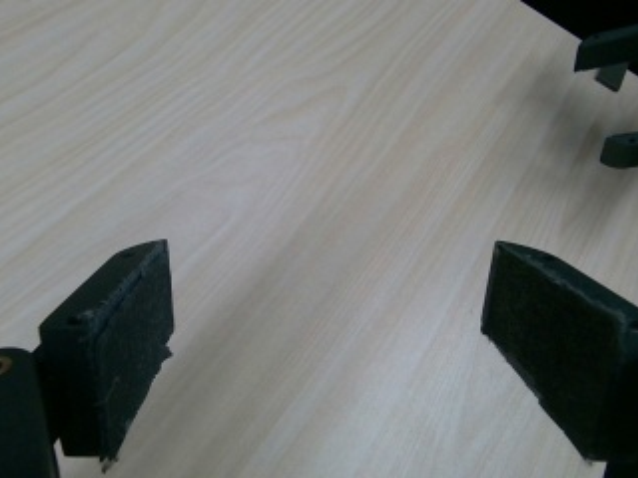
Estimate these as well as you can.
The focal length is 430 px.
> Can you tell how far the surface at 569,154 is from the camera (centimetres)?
32.8 cm
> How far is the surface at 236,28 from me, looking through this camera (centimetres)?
29.8 cm
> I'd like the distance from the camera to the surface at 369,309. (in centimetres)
23.1 cm
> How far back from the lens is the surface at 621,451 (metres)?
0.070 m
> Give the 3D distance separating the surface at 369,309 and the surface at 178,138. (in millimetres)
145 mm
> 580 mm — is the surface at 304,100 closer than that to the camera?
yes
